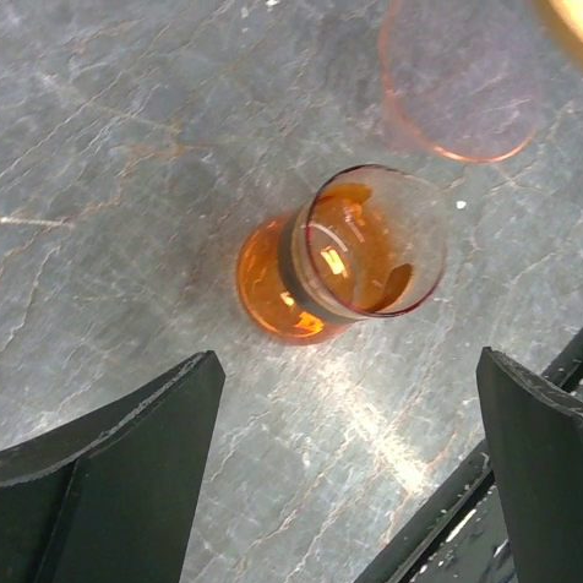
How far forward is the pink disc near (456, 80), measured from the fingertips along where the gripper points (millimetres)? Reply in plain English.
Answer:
Roughly 331 millimetres ahead of the tips.
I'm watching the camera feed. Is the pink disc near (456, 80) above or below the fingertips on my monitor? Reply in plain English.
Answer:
In the picture, the pink disc near (456, 80) is above the fingertips.
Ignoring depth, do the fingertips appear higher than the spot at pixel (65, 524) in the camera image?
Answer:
Yes.
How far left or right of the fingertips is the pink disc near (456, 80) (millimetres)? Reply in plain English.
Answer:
Roughly 87 millimetres to the right for the pink disc near (456, 80).
